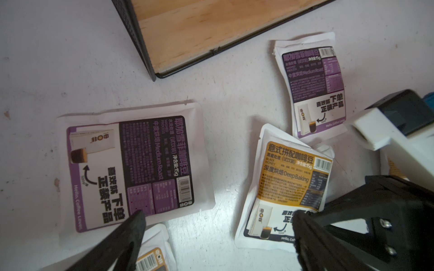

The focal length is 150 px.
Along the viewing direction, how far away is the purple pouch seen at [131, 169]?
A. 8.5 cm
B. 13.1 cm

B

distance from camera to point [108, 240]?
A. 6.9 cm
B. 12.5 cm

A

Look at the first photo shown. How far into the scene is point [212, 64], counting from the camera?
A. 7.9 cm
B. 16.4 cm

B

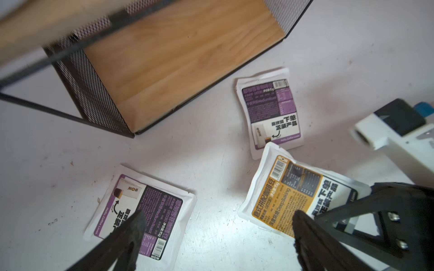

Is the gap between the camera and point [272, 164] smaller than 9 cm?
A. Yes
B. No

B

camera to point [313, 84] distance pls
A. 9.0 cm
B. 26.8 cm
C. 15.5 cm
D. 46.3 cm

B

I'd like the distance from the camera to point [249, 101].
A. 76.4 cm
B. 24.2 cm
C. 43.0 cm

B

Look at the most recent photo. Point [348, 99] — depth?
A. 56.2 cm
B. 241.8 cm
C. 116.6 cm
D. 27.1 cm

D

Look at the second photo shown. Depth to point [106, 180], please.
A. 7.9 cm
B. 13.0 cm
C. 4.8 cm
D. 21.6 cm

D

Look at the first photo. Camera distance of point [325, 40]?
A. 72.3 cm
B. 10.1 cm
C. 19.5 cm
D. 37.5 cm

C

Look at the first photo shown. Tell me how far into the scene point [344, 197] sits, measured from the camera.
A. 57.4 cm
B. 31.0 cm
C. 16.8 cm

C

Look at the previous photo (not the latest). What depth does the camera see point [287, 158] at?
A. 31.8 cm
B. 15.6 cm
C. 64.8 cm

B

